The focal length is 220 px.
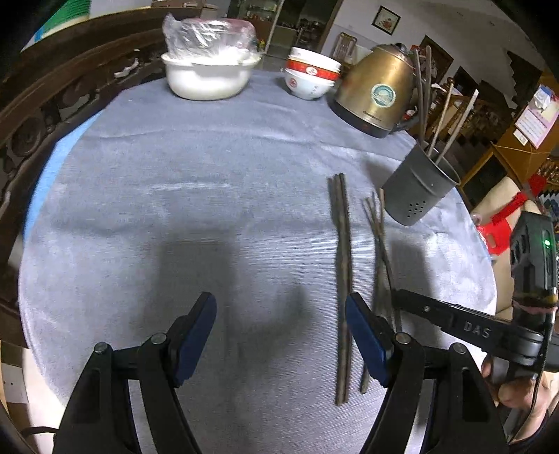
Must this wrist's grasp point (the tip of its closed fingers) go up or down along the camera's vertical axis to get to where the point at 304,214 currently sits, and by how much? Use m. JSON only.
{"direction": "up", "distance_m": 0.060}

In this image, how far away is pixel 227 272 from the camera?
164 millimetres

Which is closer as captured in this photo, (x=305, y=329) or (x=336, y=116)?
(x=305, y=329)

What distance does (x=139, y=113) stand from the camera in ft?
0.804

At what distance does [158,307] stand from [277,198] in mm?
152

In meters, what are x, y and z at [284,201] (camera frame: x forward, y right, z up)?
(0.218, 0.006, 0.039)

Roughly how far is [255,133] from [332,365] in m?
0.290

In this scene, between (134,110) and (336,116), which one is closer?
(134,110)

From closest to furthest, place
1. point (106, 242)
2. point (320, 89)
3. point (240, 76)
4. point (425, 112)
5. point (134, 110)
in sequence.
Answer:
point (106, 242)
point (425, 112)
point (134, 110)
point (240, 76)
point (320, 89)

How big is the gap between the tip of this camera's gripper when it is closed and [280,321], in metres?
0.037

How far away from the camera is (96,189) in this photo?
0.163 metres

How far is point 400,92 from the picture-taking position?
31.0 cm

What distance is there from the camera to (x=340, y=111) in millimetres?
388

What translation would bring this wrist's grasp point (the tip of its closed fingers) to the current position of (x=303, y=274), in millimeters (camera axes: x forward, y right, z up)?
(51, 21, 5)

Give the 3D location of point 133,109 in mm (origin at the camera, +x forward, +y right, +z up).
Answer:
(248, -241, 216)

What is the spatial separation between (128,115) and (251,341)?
1.195ft

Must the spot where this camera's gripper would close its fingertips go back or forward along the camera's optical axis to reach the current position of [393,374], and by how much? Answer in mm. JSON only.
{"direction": "back", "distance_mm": 73}

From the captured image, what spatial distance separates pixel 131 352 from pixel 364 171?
33.7 cm

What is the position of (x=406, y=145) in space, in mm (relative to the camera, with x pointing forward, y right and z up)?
(453, 337, 248)

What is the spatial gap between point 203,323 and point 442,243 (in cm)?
34.9

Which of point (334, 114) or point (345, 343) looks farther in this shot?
point (334, 114)

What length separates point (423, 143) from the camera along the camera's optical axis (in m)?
0.215

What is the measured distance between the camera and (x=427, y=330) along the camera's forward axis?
0.605 feet

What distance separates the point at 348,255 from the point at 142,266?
0.186 m

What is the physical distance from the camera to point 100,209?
15.4 centimetres

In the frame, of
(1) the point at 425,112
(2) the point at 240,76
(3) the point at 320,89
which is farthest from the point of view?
(3) the point at 320,89

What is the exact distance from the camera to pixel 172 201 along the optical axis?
0.600ft
